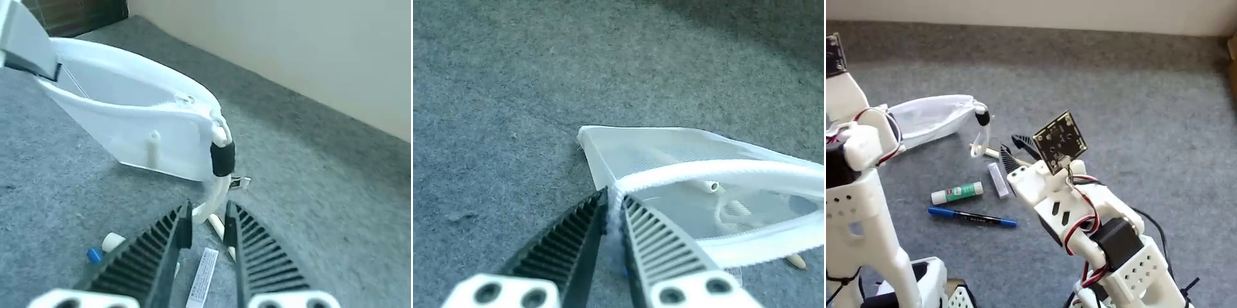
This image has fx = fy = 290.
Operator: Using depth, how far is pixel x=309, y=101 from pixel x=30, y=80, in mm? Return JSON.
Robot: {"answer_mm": 491}
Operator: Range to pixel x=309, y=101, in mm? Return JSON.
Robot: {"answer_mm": 493}
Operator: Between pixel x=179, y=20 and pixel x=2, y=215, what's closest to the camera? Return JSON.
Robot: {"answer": "pixel x=2, y=215"}
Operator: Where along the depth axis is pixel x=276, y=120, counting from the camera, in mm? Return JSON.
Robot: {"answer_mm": 458}
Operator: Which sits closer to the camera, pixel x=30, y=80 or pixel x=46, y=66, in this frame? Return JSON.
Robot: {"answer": "pixel x=46, y=66"}
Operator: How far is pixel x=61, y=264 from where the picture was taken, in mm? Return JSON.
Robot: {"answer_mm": 294}
